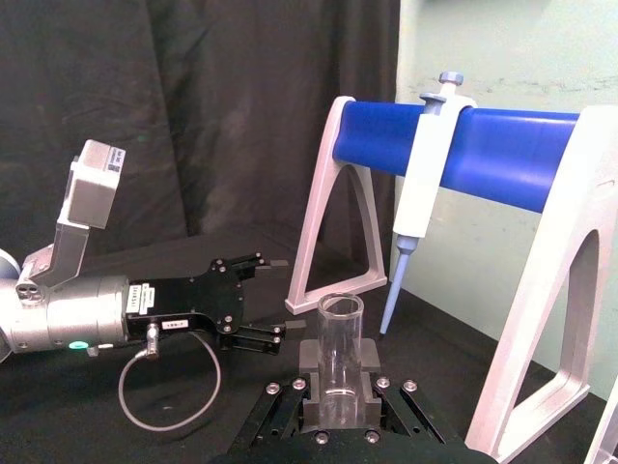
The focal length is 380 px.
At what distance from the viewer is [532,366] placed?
41.8cm

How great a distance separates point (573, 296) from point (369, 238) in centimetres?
27.7

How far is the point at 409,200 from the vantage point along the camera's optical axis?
0.321 metres

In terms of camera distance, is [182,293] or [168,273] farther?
[168,273]

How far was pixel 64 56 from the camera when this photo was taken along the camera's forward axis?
561 mm

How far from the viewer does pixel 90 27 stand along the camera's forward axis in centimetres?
56.4

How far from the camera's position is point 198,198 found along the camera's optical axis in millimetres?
741

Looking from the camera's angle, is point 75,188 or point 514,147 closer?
point 75,188

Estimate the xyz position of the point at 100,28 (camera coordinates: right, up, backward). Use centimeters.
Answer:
(-31.4, 30.9, -57.0)

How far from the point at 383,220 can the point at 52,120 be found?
0.685 metres

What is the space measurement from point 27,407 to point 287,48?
66.9 cm

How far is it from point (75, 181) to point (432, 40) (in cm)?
74.3

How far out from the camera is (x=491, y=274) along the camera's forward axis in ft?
2.529

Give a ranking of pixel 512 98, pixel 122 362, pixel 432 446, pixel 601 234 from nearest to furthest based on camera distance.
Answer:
pixel 432 446
pixel 601 234
pixel 122 362
pixel 512 98

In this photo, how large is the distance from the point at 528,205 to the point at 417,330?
0.837ft

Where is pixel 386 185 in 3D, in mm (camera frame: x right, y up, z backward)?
(182, 110, -884)

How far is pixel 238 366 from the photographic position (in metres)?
0.414

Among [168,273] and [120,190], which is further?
[120,190]

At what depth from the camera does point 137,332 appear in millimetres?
315

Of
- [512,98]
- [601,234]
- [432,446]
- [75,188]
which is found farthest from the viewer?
[512,98]

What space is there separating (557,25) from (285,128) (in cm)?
48.0

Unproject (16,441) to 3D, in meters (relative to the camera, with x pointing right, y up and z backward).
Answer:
(-0.254, -0.182, -0.330)

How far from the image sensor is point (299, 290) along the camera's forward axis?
0.510m
